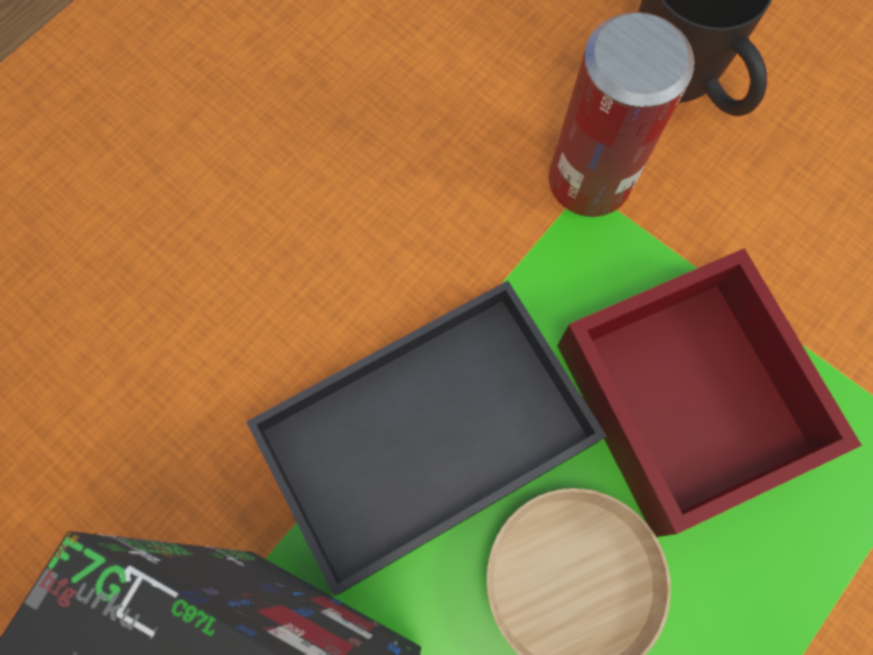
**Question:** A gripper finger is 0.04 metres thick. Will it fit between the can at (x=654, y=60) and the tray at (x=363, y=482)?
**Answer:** yes

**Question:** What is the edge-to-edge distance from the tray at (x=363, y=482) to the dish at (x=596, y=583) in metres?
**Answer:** about 0.01 metres

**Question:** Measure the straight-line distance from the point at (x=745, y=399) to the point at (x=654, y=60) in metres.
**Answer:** about 0.20 metres

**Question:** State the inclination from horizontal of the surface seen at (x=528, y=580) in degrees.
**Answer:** about 0°

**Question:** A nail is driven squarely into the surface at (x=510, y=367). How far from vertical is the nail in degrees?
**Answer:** about 0°

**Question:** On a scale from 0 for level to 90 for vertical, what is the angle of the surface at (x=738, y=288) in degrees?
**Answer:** about 90°

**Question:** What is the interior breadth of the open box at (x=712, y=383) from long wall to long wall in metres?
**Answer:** about 0.10 metres

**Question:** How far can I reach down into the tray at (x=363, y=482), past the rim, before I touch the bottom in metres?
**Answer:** about 0.02 metres

